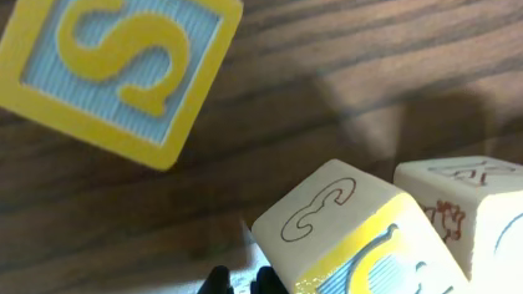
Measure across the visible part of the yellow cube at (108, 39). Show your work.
Physical span ≈ 3.0 cm
Opposite edges: (17, 0), (210, 84)
Apparent span = √((210 - 17)² + (84 - 0)²) = 210 px
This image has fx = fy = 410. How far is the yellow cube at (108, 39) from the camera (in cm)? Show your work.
Distance = focal length · physical span / apparent span = 410 · 3.0 / 210 = 5.9 cm
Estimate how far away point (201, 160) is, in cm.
9.7
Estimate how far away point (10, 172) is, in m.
0.09
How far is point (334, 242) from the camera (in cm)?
7.7
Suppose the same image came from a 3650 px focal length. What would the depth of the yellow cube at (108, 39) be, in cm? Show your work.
Distance = focal length · physical span / apparent span = 3650 · 3.0 / 210 = 52.1 cm
